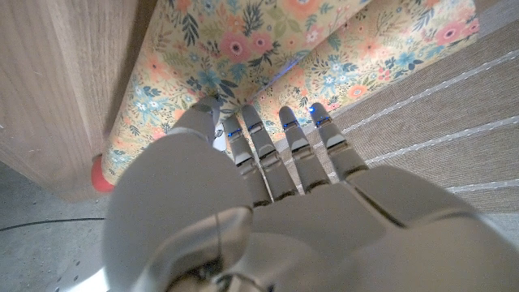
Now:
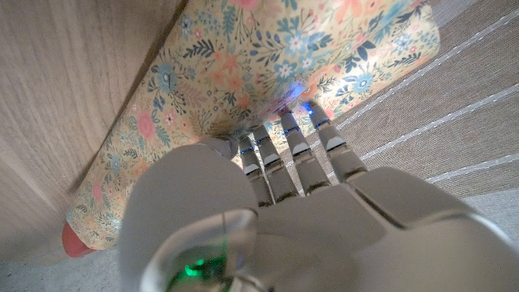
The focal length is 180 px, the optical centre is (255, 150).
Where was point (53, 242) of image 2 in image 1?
[82, 169]
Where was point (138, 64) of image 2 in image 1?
out of view
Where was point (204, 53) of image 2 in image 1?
out of view
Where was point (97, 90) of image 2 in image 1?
out of view
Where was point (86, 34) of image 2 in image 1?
out of view
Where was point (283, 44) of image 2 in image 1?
out of view
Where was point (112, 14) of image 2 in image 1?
out of view
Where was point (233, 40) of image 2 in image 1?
out of view
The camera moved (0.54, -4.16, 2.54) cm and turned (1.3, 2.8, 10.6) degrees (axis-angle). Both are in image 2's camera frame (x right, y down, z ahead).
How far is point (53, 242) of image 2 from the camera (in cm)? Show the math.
Match in image 1: (82, 169)
Lens distortion: small, but non-square pixels can throw off triangulation
Depth by eye ≈ 32.6 cm
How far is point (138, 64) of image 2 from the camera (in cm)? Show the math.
Match in image 1: out of view, so can't triangulate
Depth by eye ≈ 12.4 cm
